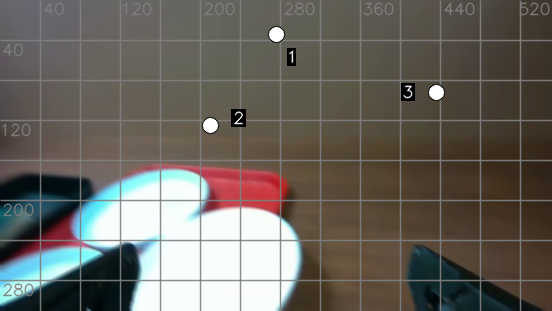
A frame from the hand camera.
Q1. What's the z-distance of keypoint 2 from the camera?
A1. 671 millimetres

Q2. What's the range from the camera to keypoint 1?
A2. 541 millimetres

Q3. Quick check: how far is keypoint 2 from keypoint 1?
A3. 261 millimetres

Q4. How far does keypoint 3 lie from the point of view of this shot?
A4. 525 millimetres

